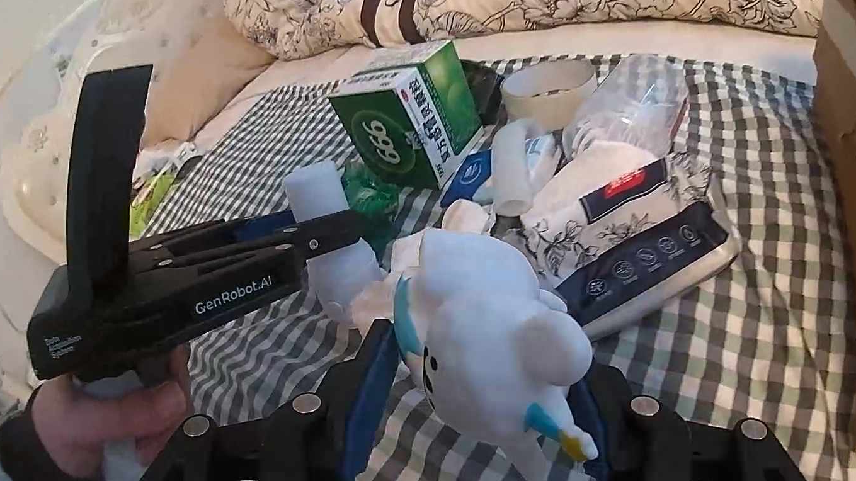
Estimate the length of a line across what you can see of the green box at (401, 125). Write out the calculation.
Physical size ≈ 10.1 cm
Edge pixels: (358, 151), (468, 88)
Apparent size = sqrt((468 - 358)^2 + (151 - 88)^2) = 127 px
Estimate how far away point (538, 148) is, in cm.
23.2
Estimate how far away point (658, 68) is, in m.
0.218
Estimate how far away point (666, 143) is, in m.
0.197
